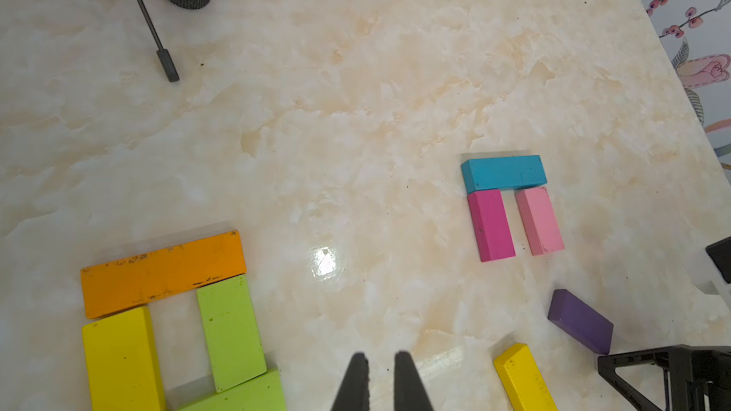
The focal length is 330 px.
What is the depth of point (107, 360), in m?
0.183
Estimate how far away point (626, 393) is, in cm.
27.0
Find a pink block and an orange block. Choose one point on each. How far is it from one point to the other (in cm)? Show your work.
Pink block: pixel (487, 209), depth ≈ 30.1 cm
Orange block: pixel (122, 284), depth ≈ 19.6 cm
Offset in the image plane ≈ 25.3 cm
Depth offset = 30.1 - 19.6 = 10.5 cm
Straight-line distance = √(offset in the image plane² + depth offset²) = √(25.3² + 10.5²) = 27.4 cm
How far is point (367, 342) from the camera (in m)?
0.248
